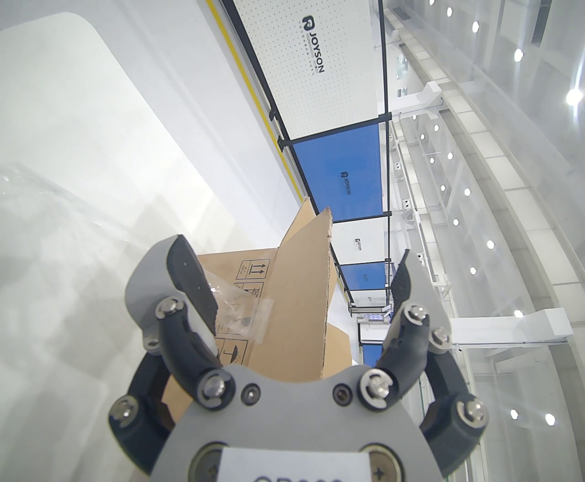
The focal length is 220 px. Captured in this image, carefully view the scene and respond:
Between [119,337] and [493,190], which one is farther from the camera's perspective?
[493,190]

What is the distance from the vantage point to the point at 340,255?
428.5cm

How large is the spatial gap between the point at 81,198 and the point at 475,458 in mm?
11244

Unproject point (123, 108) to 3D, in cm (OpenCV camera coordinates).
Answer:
(-23.9, -18.0, 28.0)

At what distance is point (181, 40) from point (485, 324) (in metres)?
8.288

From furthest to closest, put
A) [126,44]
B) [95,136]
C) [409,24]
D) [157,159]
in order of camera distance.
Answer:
[409,24]
[126,44]
[157,159]
[95,136]

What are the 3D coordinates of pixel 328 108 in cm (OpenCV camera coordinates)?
(28.3, -127.3, 206.2)

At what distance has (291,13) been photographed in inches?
59.58

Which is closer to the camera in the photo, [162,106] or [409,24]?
[162,106]

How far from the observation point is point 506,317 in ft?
18.748

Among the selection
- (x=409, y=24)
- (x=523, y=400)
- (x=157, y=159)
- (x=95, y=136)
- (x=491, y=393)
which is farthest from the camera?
(x=409, y=24)

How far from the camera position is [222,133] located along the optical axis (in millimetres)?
1456

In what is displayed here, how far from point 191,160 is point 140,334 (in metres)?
1.120

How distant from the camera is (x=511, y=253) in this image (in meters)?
6.559

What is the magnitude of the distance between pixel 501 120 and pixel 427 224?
424.3 centimetres

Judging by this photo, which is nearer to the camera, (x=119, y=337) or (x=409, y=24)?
(x=119, y=337)

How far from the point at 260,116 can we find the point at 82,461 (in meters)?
2.315

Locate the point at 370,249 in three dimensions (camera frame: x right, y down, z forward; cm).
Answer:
(131.8, 16.4, 400.7)

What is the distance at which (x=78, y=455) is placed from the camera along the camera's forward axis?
19.1cm

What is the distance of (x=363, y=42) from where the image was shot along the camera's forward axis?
1.613 metres

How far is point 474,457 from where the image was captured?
248.20 inches

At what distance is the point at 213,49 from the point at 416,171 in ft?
32.332

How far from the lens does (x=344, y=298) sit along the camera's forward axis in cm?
572.5
